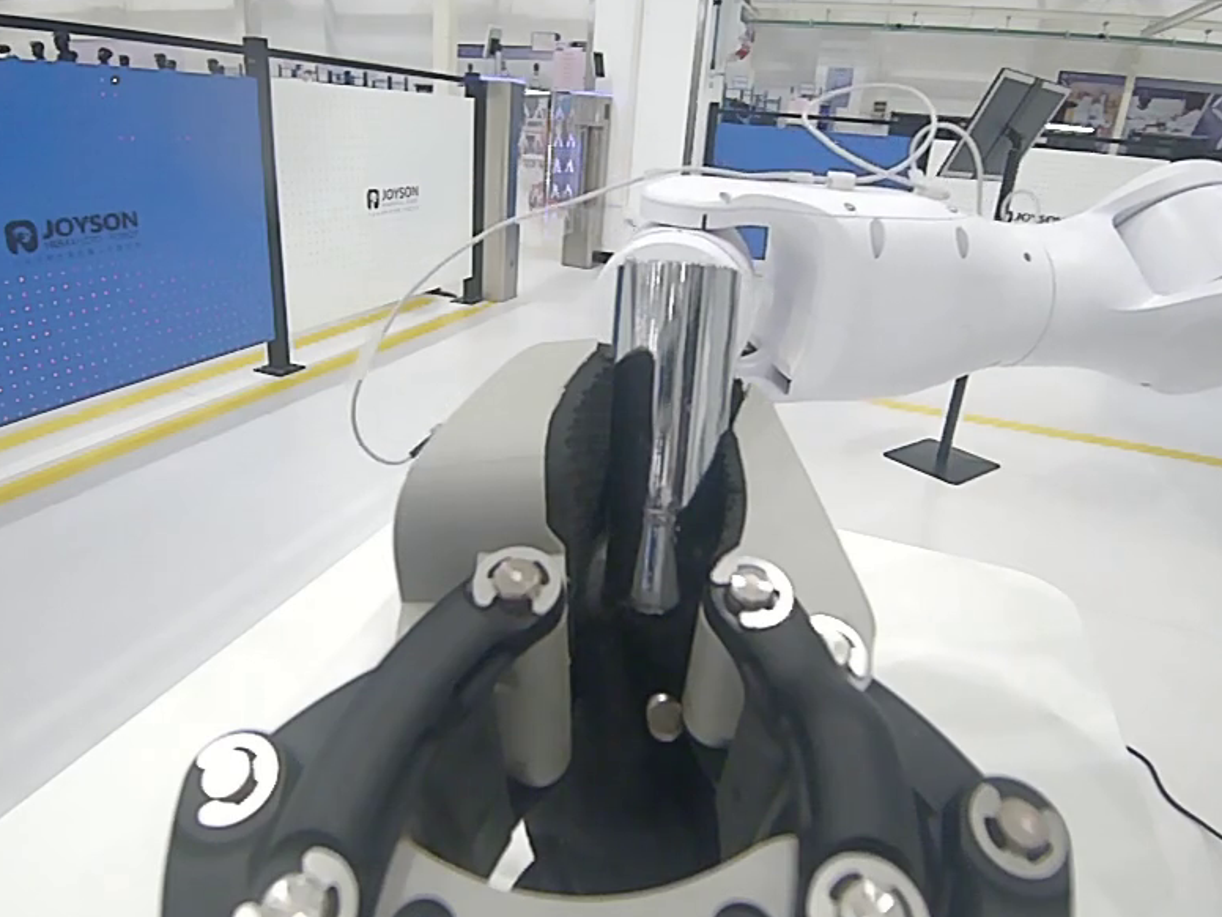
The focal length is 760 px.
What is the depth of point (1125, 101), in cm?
551.9
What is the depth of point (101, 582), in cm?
160.7
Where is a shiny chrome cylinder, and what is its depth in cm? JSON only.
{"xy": [677, 282], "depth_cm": 10.4}
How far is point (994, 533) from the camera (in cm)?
210.4
